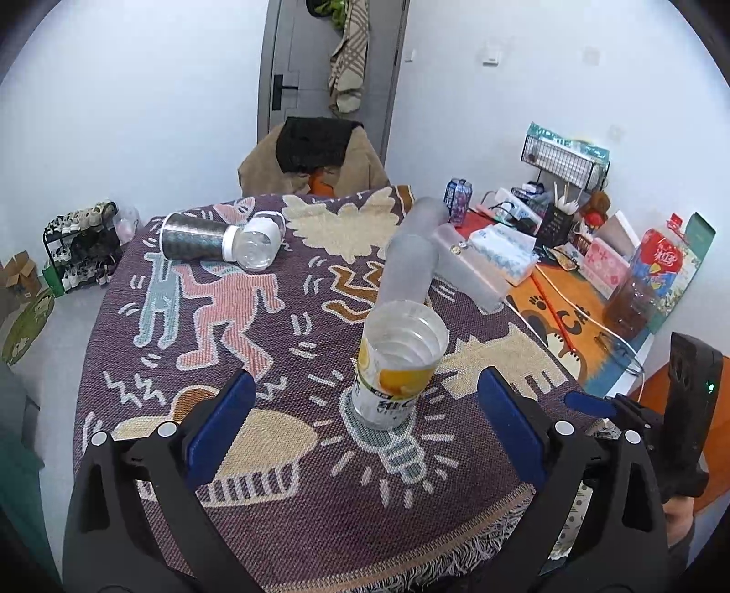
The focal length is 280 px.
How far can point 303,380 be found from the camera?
0.299 meters

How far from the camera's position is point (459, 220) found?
658 millimetres

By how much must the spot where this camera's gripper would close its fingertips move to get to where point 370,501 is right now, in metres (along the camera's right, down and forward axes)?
(0.005, 0.157, 0.075)

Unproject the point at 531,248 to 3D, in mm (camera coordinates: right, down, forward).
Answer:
(327, -87, 479)

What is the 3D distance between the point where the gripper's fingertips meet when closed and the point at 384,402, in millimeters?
100

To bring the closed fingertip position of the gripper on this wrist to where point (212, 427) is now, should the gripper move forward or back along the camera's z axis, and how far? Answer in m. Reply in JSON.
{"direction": "back", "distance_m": 0.058}

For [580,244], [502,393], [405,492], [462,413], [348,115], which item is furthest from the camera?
[348,115]

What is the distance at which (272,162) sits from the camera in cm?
99.1

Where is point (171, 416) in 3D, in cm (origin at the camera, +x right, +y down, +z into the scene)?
(-20.9, 13.4, 22.8)

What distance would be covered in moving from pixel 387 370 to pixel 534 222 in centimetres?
77.5

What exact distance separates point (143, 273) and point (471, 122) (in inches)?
54.23

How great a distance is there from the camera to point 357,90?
1.375 m

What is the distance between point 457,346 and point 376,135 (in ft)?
5.934

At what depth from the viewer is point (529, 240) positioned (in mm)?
471

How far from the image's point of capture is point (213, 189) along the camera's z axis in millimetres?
1548

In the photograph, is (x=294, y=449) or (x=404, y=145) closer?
(x=294, y=449)

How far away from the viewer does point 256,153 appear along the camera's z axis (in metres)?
0.978

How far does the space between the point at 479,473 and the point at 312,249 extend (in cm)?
44.0

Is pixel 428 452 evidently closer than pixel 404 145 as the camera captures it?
Yes

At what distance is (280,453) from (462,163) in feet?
4.539

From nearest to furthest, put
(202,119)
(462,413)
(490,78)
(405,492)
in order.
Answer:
(405,492), (462,413), (490,78), (202,119)

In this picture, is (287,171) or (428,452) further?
(287,171)

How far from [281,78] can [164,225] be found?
146.5 centimetres

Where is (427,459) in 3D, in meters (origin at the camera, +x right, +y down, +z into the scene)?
(0.063, 0.169, 0.243)

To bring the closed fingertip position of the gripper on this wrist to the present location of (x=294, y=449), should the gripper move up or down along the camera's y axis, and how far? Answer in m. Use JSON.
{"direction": "down", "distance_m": 0.118}

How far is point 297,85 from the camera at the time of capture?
4.357 ft

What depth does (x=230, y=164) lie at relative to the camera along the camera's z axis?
1499mm
